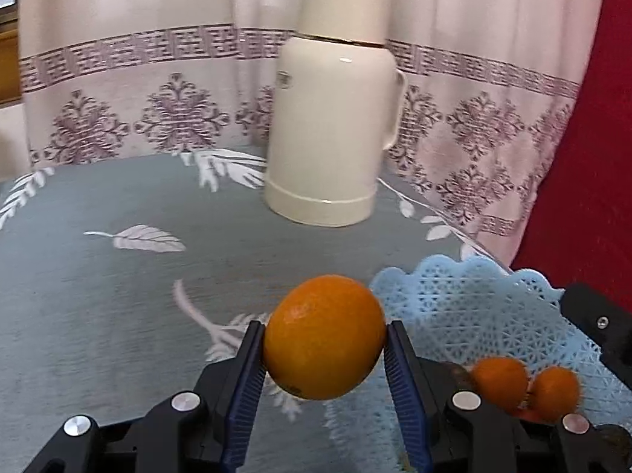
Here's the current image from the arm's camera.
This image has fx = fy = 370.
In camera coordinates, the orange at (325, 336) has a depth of 10.5 cm.
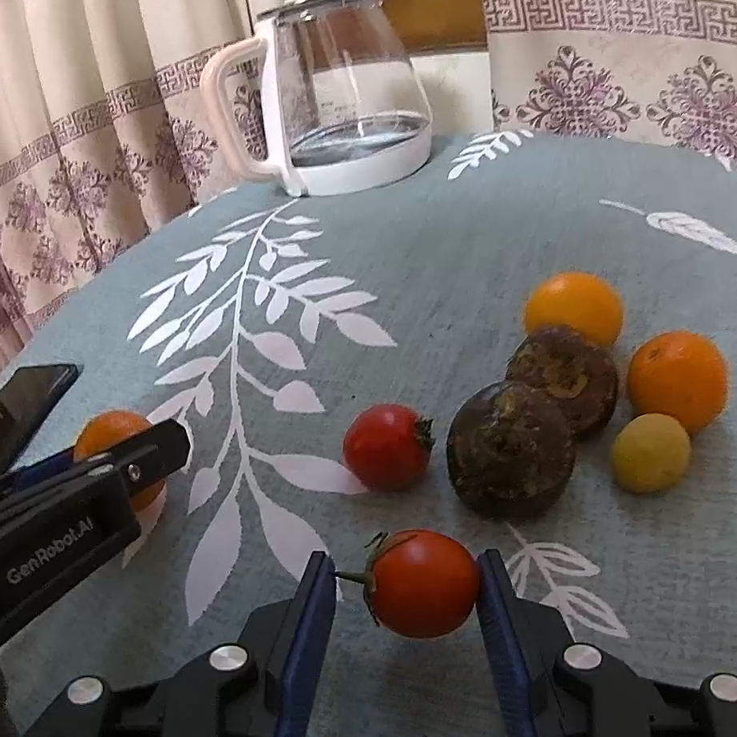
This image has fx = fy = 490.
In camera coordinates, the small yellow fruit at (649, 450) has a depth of 14.2 cm.
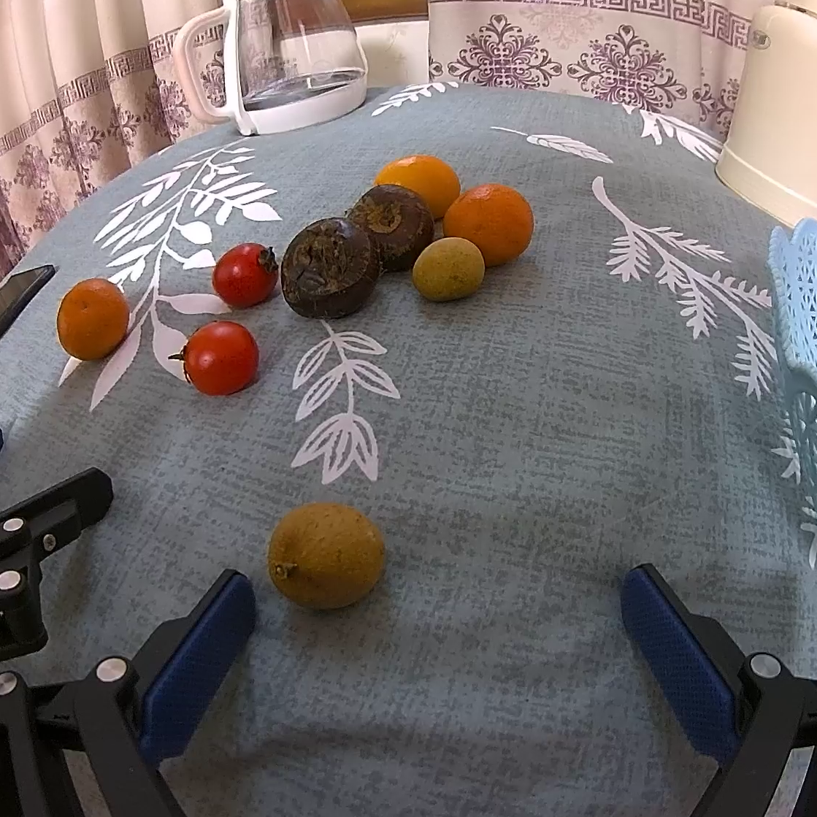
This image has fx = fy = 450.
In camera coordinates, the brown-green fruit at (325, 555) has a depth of 9.6 cm.
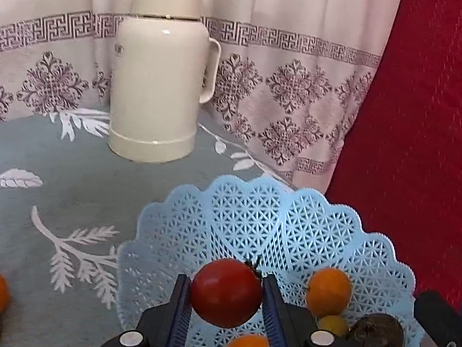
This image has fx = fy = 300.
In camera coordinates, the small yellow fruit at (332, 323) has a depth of 18.6 cm.
